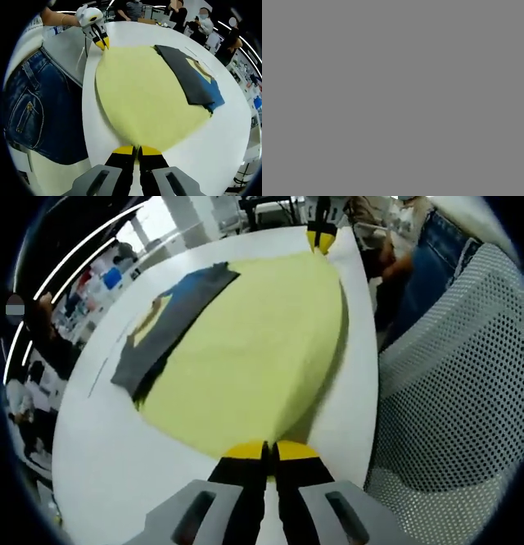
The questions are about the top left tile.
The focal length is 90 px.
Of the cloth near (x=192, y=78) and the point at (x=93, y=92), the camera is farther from the cloth near (x=192, y=78).
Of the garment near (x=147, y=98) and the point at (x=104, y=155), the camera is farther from the garment near (x=147, y=98).
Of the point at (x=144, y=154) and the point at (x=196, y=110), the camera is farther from the point at (x=196, y=110).
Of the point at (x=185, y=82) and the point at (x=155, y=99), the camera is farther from the point at (x=185, y=82).
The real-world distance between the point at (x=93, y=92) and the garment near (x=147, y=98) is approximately 0.12 m.
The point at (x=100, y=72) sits 0.21 m from the camera.
